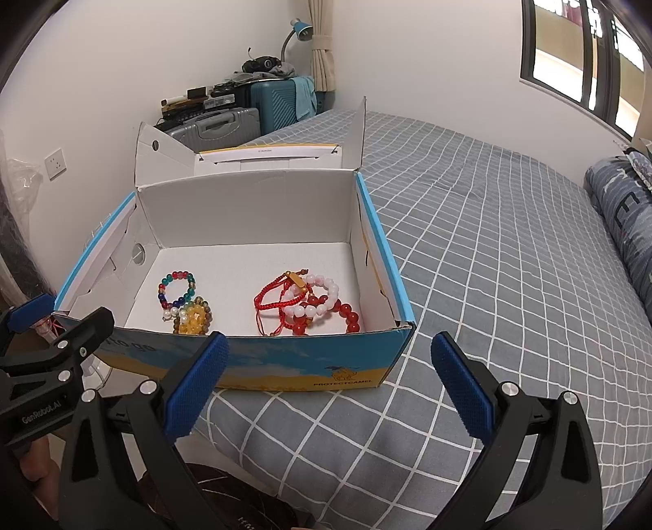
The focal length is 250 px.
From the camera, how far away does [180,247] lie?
36.6cm

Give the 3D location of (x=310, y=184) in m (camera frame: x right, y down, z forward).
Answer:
(-0.030, -0.107, 0.319)

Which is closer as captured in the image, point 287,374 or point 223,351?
point 223,351

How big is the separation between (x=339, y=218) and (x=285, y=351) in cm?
24.0

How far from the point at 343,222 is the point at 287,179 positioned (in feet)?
0.344

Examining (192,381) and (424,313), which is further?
(424,313)

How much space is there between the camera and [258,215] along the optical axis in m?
0.345

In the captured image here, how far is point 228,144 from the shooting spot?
34.07 inches

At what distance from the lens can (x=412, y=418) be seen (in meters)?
0.196

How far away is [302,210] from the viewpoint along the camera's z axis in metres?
0.345

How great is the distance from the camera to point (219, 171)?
50.2cm

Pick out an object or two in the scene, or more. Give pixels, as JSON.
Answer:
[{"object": "window", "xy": [582, 53]}, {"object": "blue lamp", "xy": [301, 29]}]

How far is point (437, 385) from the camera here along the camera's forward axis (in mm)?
223

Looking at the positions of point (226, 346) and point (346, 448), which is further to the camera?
point (346, 448)

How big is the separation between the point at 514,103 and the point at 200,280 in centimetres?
134.2

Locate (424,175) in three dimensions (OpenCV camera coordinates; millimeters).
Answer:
(273, -270, 681)

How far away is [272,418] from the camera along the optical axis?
196 mm

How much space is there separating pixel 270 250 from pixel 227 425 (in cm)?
25.1
